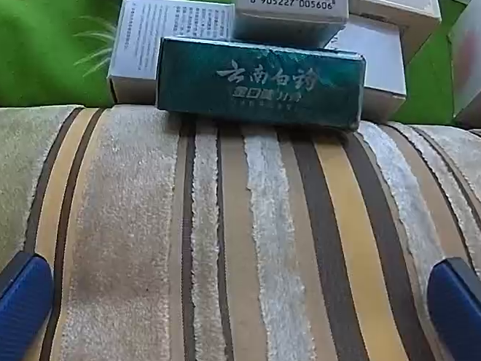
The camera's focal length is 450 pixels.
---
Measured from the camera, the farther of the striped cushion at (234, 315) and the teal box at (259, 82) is the teal box.
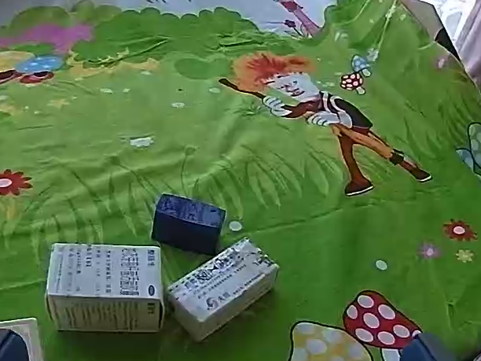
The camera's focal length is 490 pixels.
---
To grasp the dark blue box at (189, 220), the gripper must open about 4.9 cm.
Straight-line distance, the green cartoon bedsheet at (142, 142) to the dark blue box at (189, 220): 13.0 cm.
